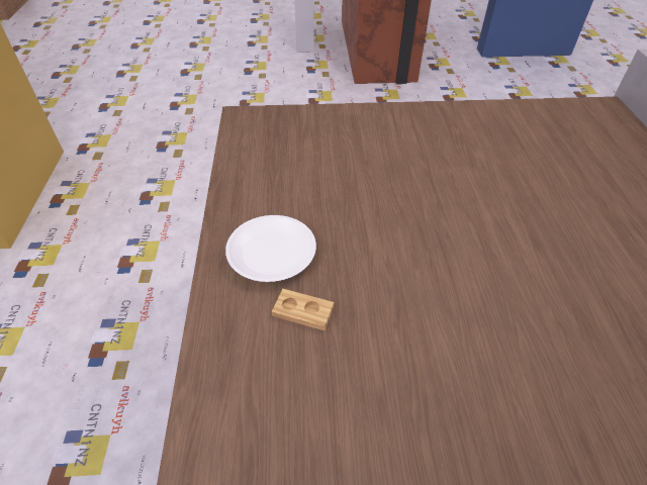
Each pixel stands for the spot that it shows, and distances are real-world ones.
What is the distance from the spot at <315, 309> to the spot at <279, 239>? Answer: 0.15 m
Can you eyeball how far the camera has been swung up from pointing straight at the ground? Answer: 43 deg
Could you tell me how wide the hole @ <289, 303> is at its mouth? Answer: 0.02 m
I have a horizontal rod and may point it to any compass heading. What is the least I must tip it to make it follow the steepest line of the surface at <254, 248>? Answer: 0 deg
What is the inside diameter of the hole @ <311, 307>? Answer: 0.02 m
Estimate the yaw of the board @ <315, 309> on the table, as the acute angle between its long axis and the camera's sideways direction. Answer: 18 deg
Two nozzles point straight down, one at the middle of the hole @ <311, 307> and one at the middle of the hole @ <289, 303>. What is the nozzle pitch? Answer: 0.03 m
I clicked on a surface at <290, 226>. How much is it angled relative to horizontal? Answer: 32 deg
